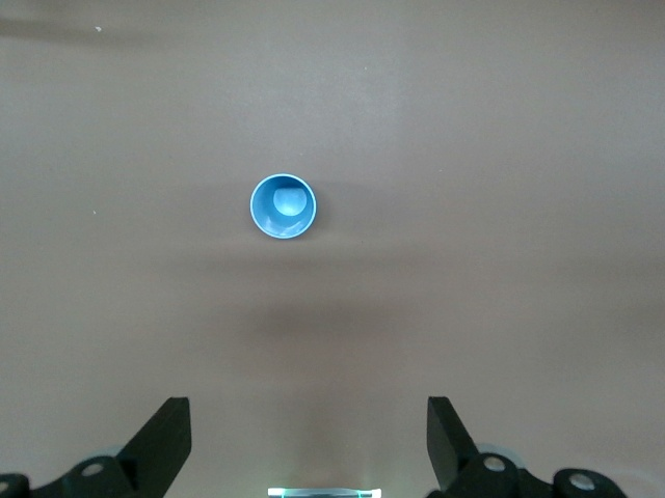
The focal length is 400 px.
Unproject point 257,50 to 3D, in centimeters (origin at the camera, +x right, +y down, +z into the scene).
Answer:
(-10.6, -27.5, 54.0)

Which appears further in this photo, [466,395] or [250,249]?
[466,395]

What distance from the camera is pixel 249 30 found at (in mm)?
534

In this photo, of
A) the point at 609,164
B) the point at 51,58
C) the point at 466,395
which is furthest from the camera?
the point at 466,395

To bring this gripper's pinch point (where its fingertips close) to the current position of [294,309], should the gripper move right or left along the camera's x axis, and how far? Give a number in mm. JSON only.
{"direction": "left", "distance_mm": 54}

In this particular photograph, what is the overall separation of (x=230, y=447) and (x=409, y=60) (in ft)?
2.214

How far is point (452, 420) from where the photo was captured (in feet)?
0.421

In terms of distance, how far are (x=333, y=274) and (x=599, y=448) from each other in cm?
57.3

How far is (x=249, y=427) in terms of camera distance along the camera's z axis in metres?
0.677

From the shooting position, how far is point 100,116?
55.4cm

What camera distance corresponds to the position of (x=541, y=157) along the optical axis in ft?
1.923

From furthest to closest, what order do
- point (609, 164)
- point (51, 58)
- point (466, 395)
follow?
1. point (466, 395)
2. point (609, 164)
3. point (51, 58)

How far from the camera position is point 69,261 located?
60.0 centimetres

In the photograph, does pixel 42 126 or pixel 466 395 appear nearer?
pixel 42 126

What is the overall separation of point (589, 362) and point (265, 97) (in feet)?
2.189

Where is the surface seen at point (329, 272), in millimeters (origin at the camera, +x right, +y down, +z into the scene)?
(-9, 29, 617)

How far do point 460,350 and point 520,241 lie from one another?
197 millimetres

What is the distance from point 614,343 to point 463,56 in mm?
522

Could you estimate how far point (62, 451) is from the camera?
2.214ft

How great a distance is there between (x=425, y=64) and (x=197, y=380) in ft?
1.938

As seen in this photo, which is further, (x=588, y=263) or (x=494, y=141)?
(x=588, y=263)

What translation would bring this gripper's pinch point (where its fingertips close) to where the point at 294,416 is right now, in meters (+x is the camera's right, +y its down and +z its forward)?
(-0.059, 0.212, 0.510)

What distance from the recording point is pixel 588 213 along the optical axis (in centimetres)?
60.8

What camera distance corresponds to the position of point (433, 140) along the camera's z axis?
576 mm

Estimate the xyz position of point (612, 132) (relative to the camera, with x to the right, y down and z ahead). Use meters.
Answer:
(0.403, -0.177, 0.581)

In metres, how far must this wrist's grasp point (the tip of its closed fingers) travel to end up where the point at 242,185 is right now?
0.465

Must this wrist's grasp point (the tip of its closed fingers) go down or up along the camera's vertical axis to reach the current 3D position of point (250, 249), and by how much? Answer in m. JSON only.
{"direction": "up", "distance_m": 0.068}
